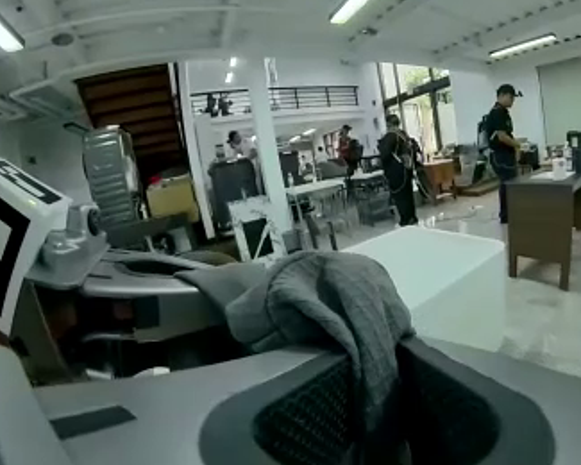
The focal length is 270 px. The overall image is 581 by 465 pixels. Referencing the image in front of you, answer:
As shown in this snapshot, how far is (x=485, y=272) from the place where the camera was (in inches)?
36.80

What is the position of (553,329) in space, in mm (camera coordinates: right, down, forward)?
(1339, 591, 970)

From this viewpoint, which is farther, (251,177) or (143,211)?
(251,177)

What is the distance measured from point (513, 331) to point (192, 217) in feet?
11.15

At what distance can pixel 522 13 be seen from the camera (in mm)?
2074

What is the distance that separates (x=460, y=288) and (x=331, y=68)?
4967mm

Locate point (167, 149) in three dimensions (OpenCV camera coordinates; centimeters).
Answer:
(-213.2, -133.1, 455.7)

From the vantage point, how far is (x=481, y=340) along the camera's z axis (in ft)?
3.27

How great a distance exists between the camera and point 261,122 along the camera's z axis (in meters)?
3.45

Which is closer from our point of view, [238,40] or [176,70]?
[238,40]

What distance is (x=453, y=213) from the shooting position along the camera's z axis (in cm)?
347.7

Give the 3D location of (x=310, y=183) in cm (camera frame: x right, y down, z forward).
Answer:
(26.2, -69.5, 383.7)

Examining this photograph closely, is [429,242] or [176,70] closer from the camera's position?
[429,242]

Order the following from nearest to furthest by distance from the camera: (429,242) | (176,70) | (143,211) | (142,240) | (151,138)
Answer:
1. (429,242)
2. (142,240)
3. (143,211)
4. (176,70)
5. (151,138)

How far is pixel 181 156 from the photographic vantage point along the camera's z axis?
4.59 metres

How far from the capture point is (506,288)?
1.46 m

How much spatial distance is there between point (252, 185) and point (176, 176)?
4.397 feet

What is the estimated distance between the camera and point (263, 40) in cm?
322.9

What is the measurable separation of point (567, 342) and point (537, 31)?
4677 mm

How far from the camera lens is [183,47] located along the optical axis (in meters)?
2.99

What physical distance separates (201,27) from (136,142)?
2.19 metres

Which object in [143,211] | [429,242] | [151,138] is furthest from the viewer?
[151,138]

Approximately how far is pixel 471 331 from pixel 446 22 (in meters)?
4.12
